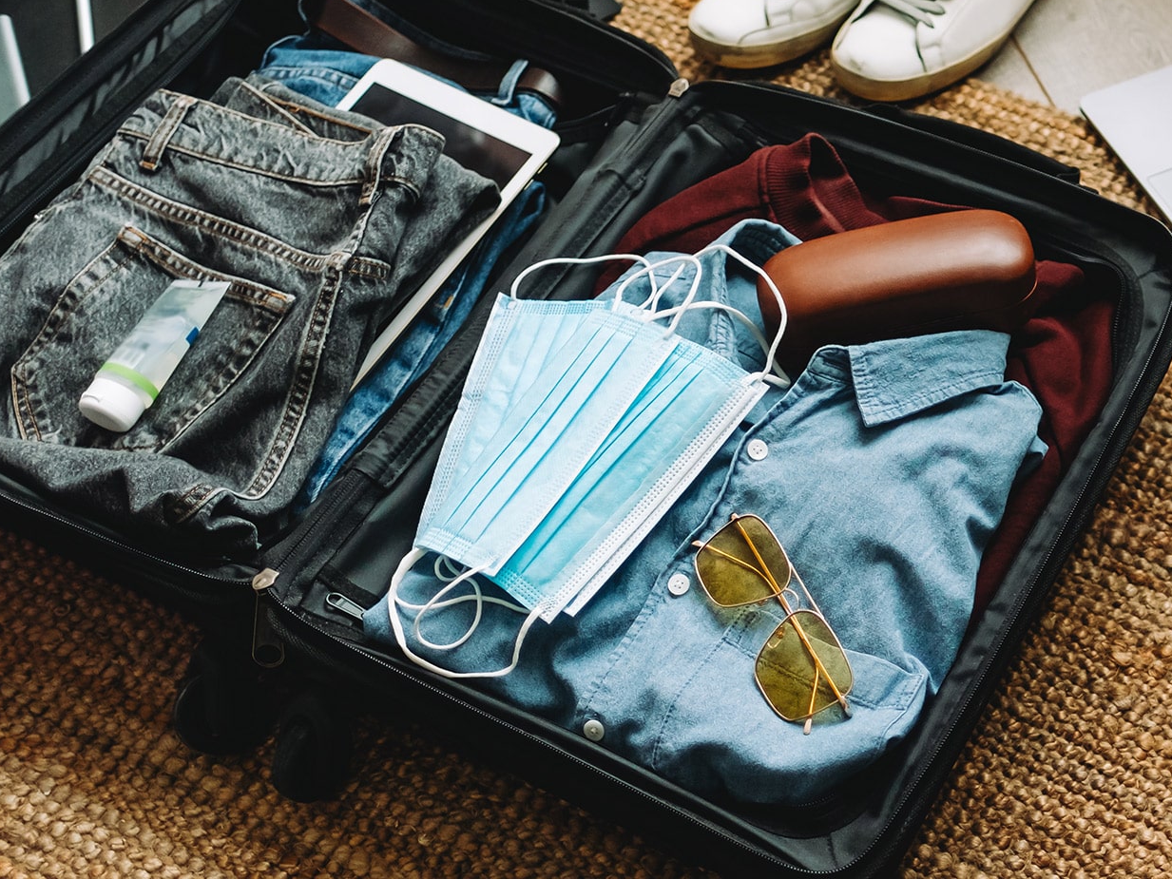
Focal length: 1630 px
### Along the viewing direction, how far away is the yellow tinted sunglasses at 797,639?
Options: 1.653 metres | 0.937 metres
0.937 metres

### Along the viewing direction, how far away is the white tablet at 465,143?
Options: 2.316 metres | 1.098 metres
1.098 metres

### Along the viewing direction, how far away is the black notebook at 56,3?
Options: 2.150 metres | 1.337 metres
1.337 metres

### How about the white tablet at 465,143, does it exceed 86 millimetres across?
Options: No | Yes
Yes

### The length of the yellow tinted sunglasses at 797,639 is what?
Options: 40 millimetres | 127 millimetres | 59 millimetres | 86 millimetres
127 millimetres

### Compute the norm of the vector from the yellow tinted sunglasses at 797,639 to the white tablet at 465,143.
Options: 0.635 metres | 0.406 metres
0.406 metres

